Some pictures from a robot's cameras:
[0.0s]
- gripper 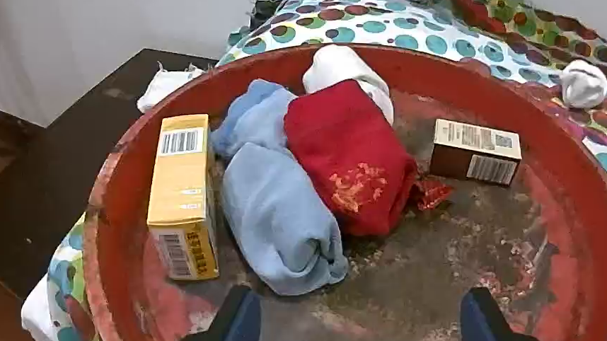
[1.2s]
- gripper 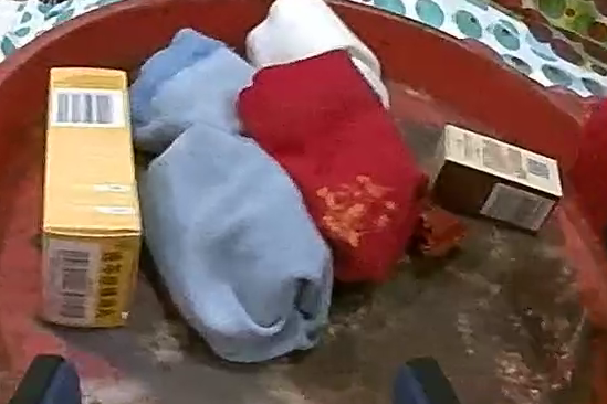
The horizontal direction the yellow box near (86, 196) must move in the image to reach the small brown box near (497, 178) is right.
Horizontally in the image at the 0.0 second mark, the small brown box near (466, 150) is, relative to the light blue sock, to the right.
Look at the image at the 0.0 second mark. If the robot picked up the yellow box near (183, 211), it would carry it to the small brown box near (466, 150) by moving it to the right in the frame.
